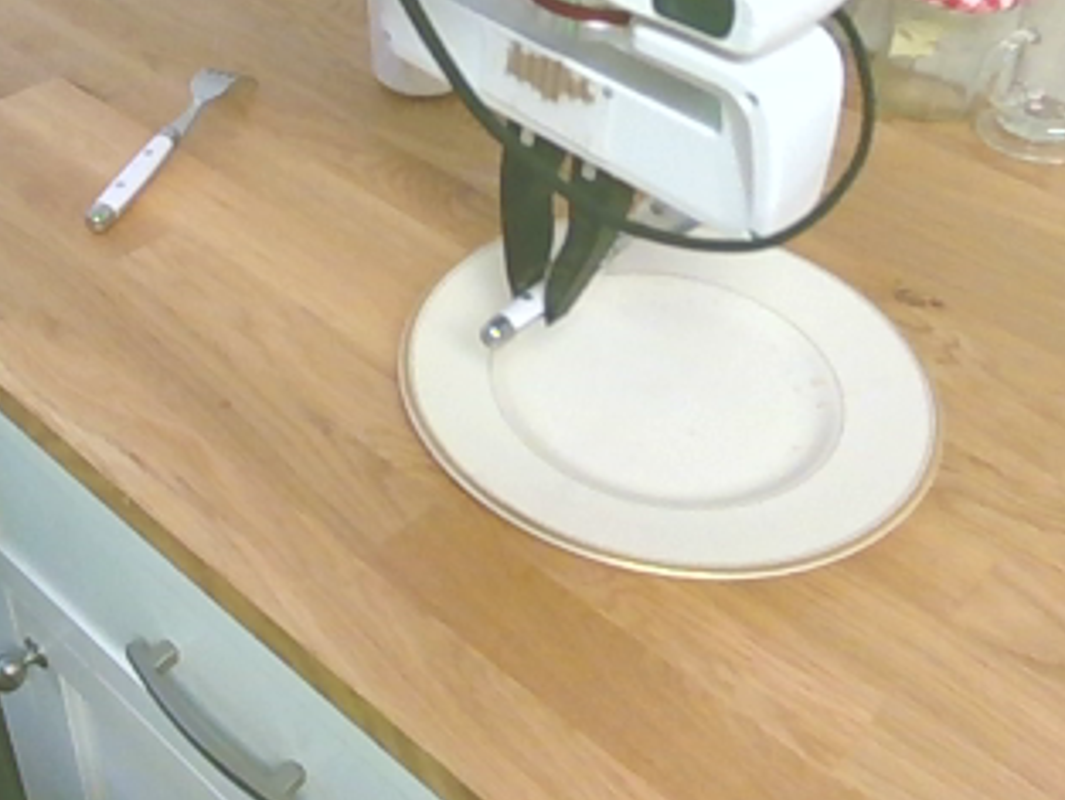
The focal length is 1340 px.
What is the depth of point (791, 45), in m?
0.449
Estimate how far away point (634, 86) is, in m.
0.493
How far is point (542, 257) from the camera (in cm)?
59.4
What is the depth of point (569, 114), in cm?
52.2
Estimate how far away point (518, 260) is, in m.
0.593
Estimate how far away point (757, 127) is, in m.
0.455
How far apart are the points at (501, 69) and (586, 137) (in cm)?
4.6
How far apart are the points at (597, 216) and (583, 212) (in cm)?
0.6
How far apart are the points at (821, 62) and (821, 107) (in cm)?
1.6
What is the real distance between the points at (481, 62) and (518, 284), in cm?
10.7
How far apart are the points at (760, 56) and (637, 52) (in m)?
0.057
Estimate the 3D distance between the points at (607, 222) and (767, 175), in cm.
10.6
